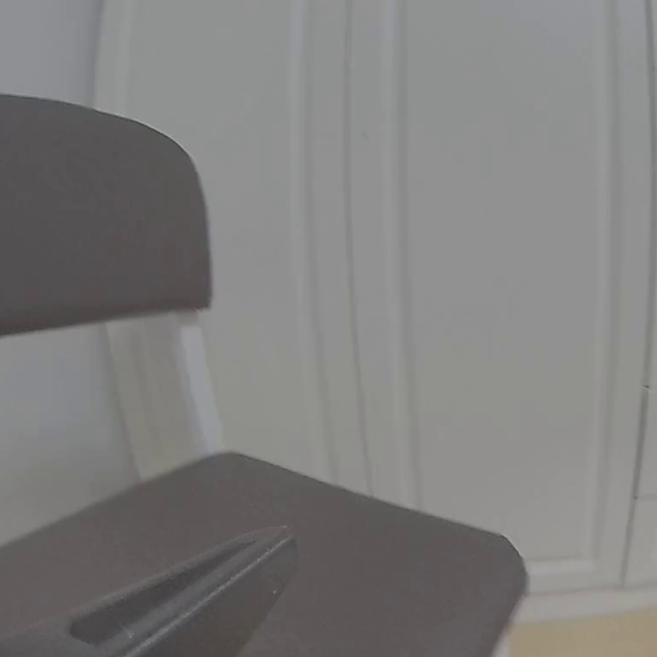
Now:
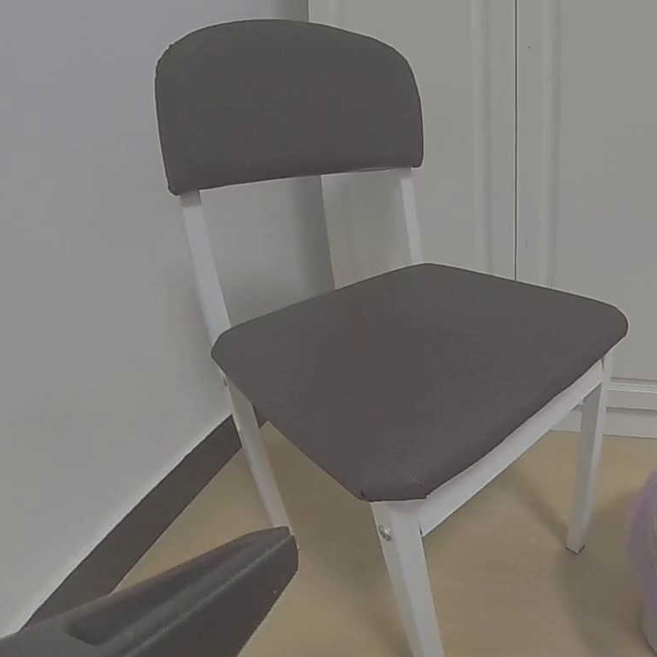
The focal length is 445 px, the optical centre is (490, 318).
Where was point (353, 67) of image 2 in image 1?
[102, 164]
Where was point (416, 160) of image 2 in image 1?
[203, 298]
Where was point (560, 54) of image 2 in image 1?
[408, 146]
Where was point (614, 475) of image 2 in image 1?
out of view
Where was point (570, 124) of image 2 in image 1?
[425, 239]
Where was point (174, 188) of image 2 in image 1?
out of view
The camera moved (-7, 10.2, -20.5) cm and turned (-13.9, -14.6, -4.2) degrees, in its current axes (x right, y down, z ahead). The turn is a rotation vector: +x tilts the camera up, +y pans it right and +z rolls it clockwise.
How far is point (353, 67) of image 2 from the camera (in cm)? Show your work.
Same point in image 1: (102, 164)
Lens distortion: too large to triangulate
Depth: about 55.6 cm
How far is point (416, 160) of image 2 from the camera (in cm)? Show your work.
Same point in image 1: (203, 298)
Lens distortion: too large to triangulate
Depth: about 68.2 cm
